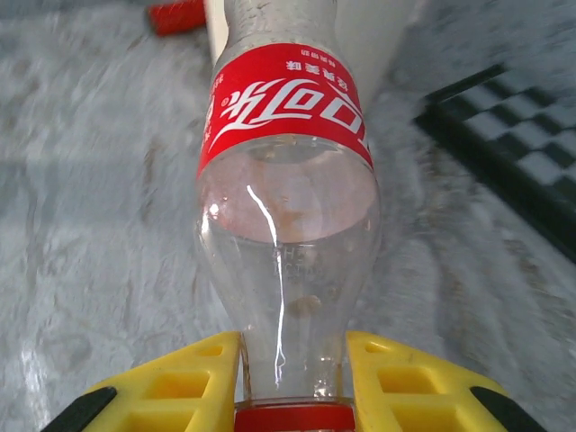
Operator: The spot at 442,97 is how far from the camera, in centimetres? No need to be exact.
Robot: 46 cm
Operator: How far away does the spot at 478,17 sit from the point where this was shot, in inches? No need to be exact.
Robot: 22 in
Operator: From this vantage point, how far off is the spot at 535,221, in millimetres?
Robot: 402 mm
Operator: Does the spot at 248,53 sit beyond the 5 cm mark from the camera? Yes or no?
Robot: Yes
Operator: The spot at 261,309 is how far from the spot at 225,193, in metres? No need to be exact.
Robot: 0.03 m
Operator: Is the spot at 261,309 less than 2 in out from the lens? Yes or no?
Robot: No
